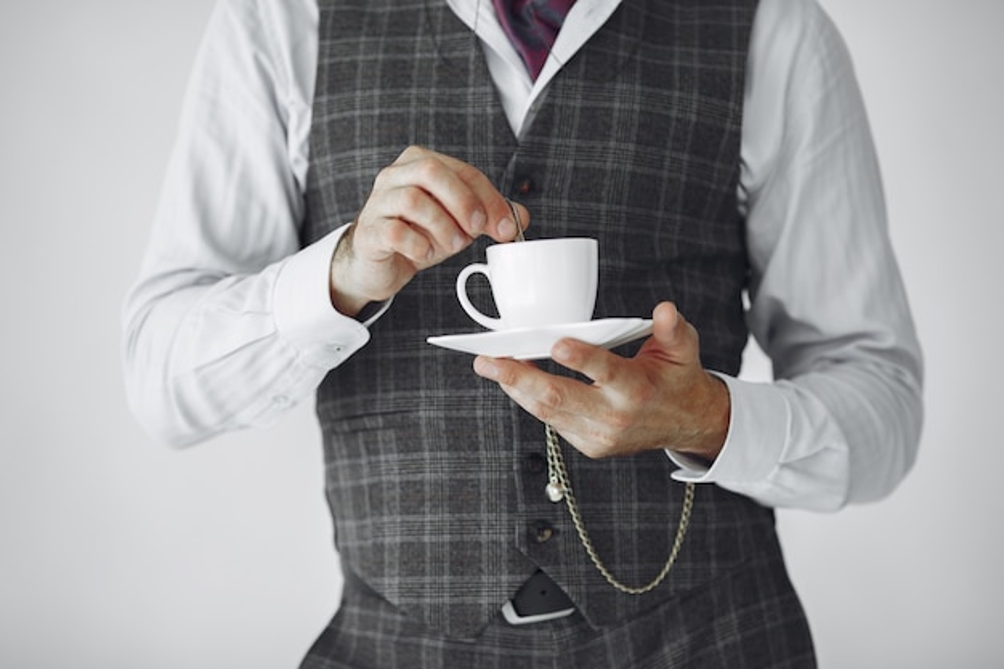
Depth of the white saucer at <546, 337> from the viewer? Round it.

The white saucer at <546, 337> sits about 122 centimetres away.

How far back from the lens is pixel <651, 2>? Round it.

Maybe 160 centimetres.

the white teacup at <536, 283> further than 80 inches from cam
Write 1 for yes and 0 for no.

0

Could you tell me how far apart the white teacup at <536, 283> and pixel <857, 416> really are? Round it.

The distance is about 41 centimetres.

